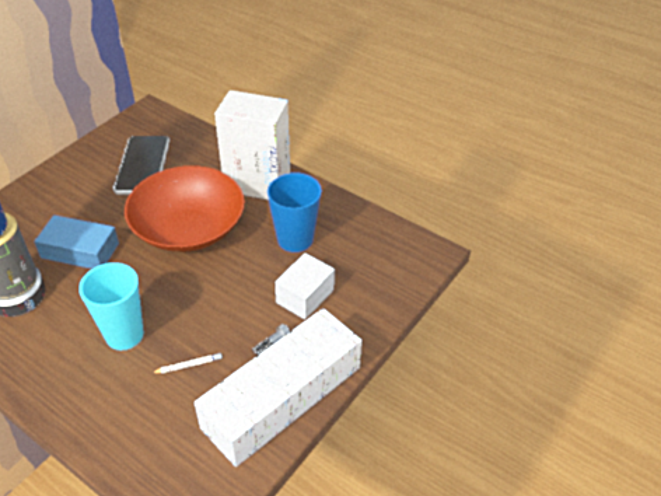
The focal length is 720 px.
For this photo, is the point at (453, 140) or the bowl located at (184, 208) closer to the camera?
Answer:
the bowl located at (184, 208)
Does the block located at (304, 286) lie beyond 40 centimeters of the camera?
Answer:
yes
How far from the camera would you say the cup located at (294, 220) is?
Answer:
109.7 centimeters
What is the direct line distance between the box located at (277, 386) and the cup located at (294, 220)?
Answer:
28.6 centimeters
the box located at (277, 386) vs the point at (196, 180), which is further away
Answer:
the point at (196, 180)
